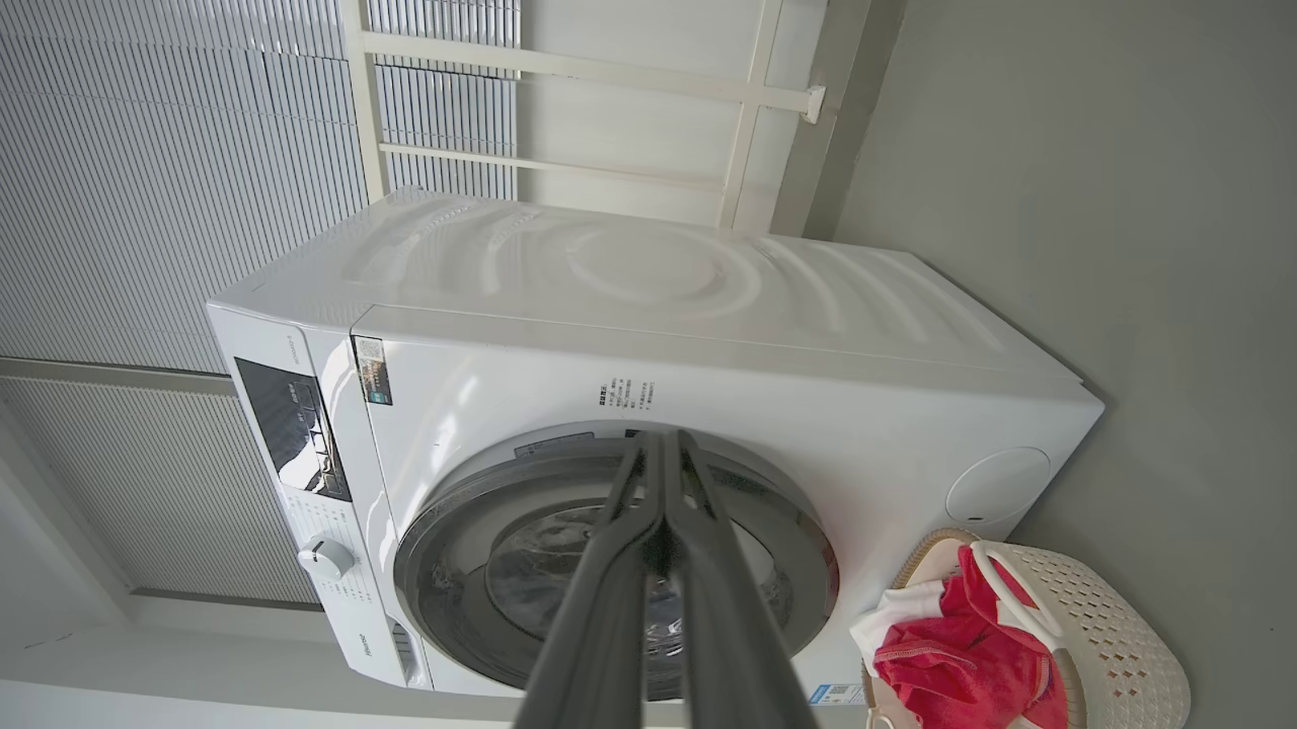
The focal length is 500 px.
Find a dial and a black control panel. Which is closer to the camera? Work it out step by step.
Dial: pixel (325, 556), depth ~ 53.0 cm
Black control panel: pixel (294, 424), depth ~ 44.6 cm
Compare the depths: 44.6 < 53.0
Closer: black control panel
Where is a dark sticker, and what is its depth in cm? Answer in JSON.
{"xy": [373, 371], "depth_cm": 41.2}
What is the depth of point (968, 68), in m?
0.707
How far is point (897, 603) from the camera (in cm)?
55.5
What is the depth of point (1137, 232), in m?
0.451
